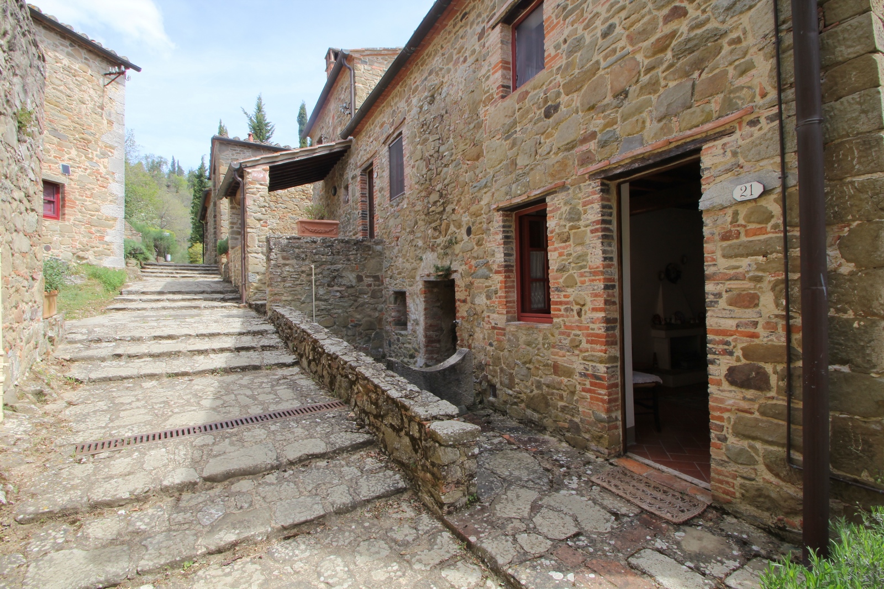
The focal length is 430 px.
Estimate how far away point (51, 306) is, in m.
5.305
